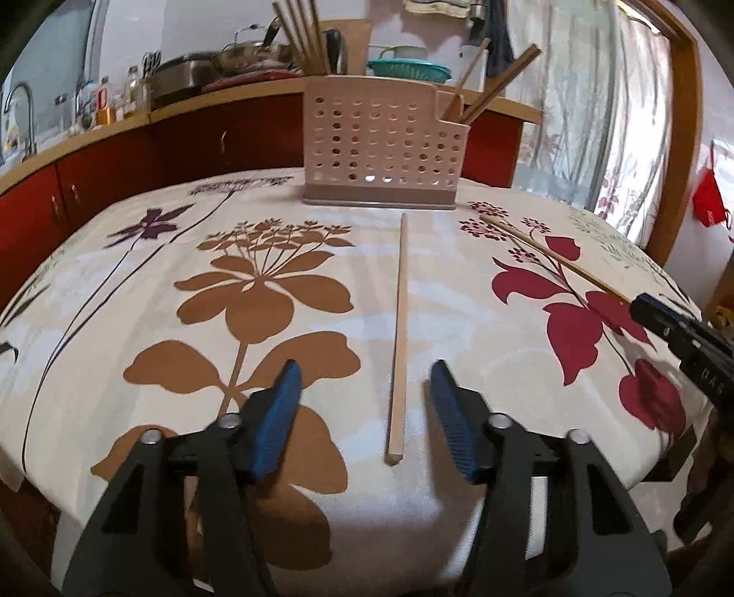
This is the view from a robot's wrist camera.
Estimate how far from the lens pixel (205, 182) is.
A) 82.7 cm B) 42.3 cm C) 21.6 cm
B) 42.3 cm
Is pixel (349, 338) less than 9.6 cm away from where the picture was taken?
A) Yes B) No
B) No
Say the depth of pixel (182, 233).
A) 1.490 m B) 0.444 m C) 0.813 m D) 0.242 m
D) 0.242 m
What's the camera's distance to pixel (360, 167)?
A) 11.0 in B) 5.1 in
A) 11.0 in
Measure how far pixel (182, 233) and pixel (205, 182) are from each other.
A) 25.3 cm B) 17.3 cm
A) 25.3 cm
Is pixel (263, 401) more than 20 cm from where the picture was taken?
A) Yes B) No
B) No
